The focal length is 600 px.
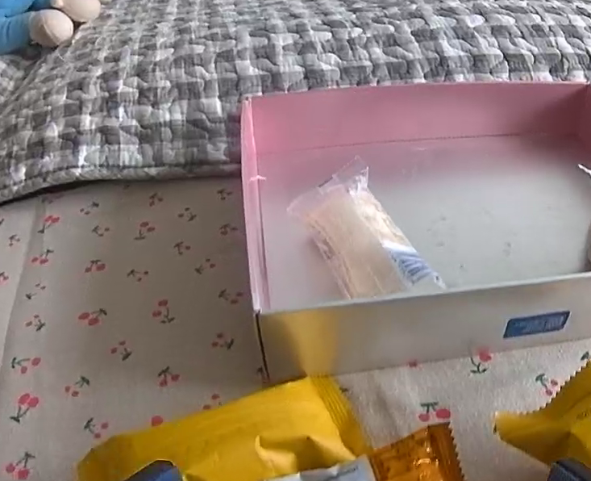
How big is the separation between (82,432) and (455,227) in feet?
0.754

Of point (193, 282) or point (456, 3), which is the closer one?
point (193, 282)

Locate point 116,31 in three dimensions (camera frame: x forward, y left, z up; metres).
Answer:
(0.556, 0.179, 0.209)

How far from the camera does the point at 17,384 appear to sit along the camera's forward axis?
286mm

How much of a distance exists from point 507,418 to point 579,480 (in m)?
0.109

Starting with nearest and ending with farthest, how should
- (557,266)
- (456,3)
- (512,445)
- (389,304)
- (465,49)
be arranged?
(512,445) → (389,304) → (557,266) → (465,49) → (456,3)

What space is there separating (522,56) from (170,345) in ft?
1.098

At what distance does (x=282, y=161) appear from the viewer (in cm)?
40.4

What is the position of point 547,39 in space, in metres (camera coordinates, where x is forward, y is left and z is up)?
(0.437, -0.196, 0.168)

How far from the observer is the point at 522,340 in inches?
10.33

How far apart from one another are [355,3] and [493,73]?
0.526 feet

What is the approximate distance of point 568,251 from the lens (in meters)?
0.318

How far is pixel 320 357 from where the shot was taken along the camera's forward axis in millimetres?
257

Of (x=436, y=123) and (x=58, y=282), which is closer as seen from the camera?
(x=58, y=282)

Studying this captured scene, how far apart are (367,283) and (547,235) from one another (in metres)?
0.129

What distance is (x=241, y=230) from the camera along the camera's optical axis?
0.370 metres

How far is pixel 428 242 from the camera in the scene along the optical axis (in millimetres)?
331

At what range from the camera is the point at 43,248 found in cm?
37.5

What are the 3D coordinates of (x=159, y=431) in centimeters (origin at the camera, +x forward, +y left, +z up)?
(21.0, 5.1, -6.8)

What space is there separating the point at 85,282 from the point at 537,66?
1.171ft

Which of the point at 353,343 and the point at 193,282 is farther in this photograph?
the point at 193,282

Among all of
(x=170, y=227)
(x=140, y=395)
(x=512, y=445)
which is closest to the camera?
(x=512, y=445)

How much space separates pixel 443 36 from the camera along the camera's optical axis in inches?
17.37
